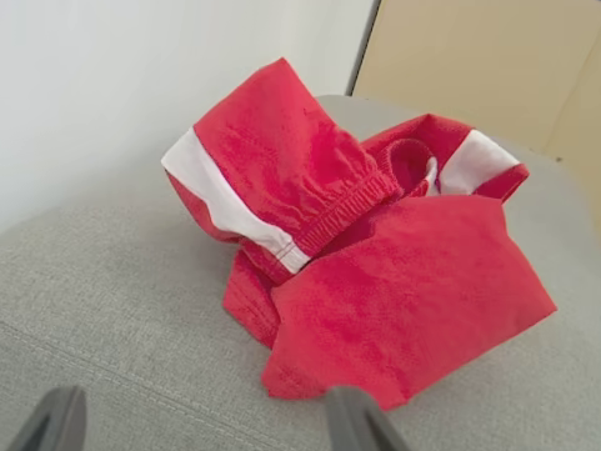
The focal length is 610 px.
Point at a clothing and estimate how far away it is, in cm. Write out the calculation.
Pixel: (382, 287)
Edge pixels: (225, 290), (504, 149)
Apparent size = √((504 − 225)² + (290 − 149)²) = 313 px
Actual size ≈ 18.9 cm
Distance = focal length × actual size ÷ apparent size = 610 × 18.9 ÷ 313 = 36.8 cm
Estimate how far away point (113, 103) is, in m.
0.708
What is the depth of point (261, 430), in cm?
35.6
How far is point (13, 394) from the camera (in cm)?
39.6
